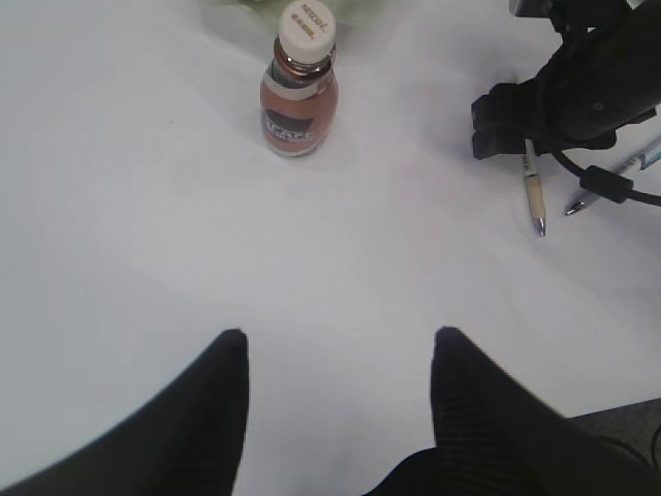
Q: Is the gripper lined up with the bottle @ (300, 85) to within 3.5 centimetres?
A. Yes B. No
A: B.
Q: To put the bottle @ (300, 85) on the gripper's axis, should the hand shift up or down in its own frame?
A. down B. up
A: B.
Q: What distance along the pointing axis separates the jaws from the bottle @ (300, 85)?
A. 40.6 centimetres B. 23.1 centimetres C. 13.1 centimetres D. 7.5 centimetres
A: B.
